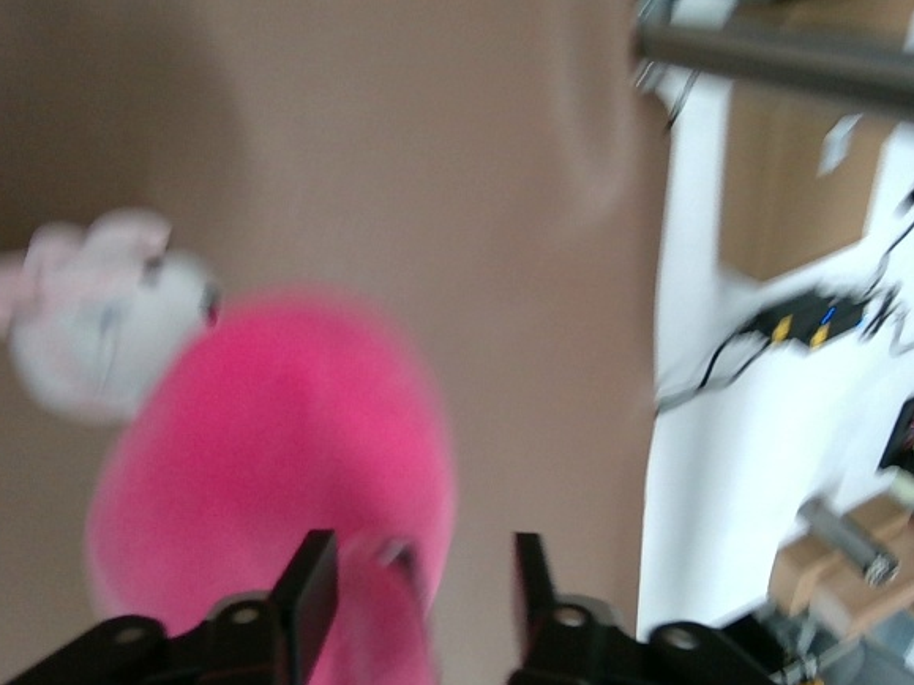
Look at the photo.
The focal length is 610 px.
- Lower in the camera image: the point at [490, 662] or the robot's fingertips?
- The point at [490, 662]
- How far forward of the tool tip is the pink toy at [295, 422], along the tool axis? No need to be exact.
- 3 centimetres
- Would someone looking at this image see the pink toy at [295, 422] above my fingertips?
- Yes
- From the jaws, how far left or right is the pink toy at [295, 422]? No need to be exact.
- Left: 4 centimetres
